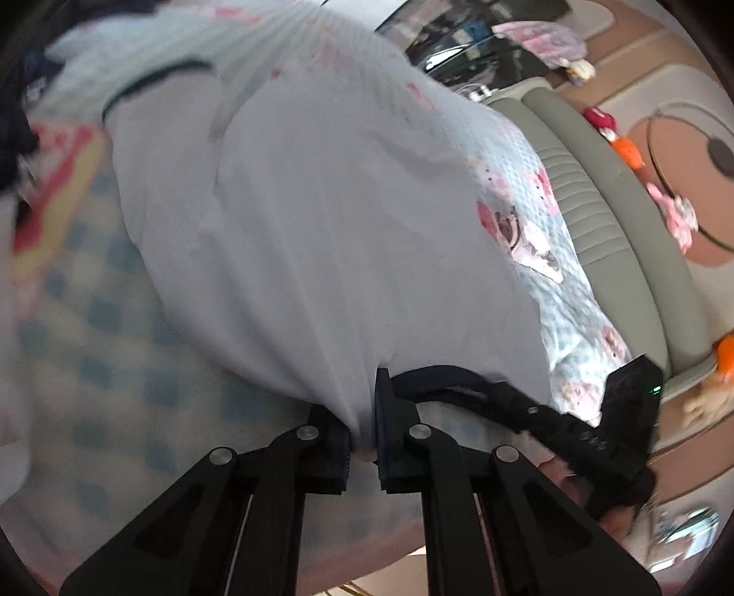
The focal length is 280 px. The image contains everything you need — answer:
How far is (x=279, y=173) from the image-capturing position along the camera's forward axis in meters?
0.140

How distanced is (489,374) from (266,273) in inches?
7.32

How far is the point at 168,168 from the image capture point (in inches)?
4.44

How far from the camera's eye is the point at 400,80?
2.007 feet

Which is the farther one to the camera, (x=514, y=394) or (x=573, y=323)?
(x=573, y=323)

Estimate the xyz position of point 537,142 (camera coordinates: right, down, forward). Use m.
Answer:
(0.743, -0.678, 0.867)

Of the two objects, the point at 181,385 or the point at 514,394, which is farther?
the point at 514,394

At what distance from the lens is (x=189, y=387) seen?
91mm

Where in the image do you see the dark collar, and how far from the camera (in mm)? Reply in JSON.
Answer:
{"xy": [440, 378], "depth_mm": 163}

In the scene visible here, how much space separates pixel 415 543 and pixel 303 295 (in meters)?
0.167

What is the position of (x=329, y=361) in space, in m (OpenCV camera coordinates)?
(-0.012, 0.022, 0.105)

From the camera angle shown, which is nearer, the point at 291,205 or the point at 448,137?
the point at 291,205

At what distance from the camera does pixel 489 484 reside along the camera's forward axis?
0.201 ft

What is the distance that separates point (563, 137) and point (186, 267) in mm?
1410

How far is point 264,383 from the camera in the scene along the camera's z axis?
0.103 m

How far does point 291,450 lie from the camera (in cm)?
7.1

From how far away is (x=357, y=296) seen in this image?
146 millimetres

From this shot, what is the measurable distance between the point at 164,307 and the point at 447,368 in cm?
15.9

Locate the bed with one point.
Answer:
[91,321]

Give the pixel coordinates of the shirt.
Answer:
(330, 220)
